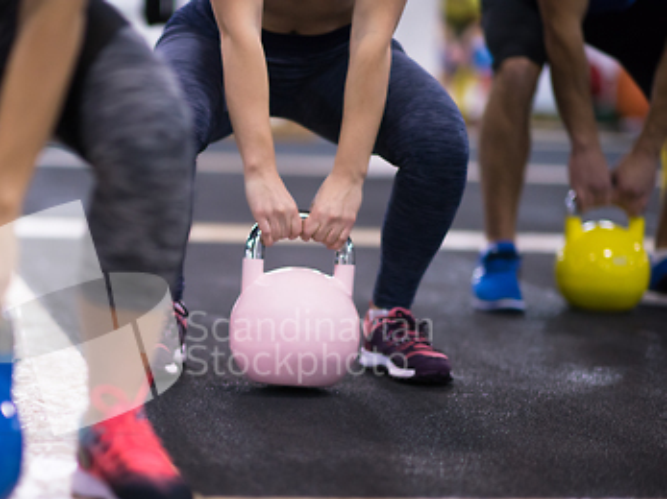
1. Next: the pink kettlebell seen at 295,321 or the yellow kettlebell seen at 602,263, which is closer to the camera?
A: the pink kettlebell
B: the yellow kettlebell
A
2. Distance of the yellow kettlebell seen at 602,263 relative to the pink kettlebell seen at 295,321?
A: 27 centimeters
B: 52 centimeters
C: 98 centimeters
C
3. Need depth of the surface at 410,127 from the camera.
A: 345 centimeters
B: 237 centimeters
B
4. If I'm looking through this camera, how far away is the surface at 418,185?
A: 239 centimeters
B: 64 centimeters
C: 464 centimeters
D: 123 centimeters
A
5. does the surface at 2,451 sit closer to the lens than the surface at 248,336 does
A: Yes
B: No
A
